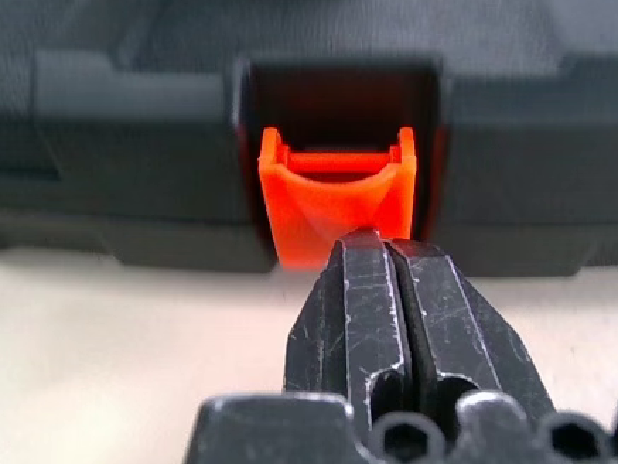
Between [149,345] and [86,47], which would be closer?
[86,47]

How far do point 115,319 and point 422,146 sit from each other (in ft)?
0.295

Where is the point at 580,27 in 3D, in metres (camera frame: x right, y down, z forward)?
(0.048, -0.036, 0.095)

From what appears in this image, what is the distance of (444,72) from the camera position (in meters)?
0.093

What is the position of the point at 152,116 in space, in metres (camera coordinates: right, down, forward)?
(-0.027, -0.020, 0.097)

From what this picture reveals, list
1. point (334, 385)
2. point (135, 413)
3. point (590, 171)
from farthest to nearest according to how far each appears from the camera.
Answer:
point (135, 413), point (590, 171), point (334, 385)

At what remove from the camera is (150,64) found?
0.329 ft

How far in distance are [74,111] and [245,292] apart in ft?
0.203

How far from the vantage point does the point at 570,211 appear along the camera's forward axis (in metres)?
0.105

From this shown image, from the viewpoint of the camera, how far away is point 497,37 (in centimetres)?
9.7

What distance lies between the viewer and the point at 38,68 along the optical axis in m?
0.102

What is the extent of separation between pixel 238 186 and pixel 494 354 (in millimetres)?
59

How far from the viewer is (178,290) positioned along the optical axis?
0.147 meters

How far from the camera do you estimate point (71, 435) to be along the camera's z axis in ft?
0.427

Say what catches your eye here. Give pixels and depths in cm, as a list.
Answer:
- orange latch (335, 194): 9.3 cm

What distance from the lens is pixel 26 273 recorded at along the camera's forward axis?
0.155 meters

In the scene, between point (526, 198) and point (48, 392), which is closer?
point (526, 198)

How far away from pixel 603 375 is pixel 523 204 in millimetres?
51
